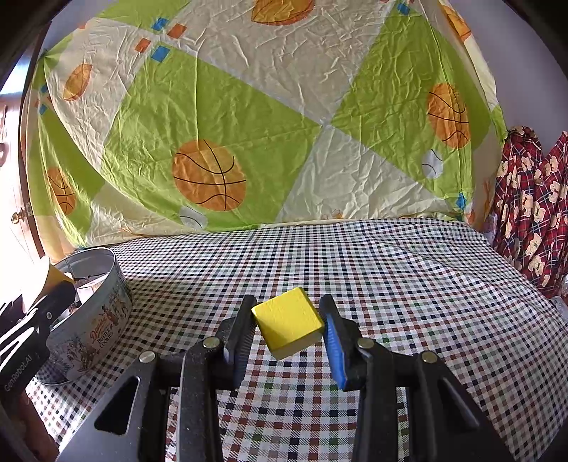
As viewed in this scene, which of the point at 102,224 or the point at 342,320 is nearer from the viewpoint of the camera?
the point at 342,320

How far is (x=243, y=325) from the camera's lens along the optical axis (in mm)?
88

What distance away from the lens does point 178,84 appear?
0.30 m

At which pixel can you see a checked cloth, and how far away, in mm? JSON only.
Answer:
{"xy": [390, 284], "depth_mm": 266}

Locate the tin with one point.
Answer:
(88,320)

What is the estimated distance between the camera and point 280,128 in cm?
36.6

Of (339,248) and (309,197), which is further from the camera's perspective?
(309,197)

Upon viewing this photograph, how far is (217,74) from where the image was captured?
1.008ft

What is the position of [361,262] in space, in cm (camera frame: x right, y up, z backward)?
(11.6, -2.7, -32.4)

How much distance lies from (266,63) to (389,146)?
294 millimetres

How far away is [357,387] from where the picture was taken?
0.202 feet

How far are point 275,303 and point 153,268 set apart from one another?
34.5 cm

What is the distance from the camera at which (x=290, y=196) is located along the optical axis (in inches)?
17.18

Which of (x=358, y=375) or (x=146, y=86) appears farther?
(x=146, y=86)

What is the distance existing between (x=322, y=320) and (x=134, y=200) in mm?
525

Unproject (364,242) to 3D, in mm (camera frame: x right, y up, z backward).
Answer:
(140, 5, -373)

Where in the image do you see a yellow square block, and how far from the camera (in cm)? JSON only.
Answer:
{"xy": [289, 321], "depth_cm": 9.8}

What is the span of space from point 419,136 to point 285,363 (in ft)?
1.57

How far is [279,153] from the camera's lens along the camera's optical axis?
389 mm

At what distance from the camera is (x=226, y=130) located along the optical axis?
1.184 feet
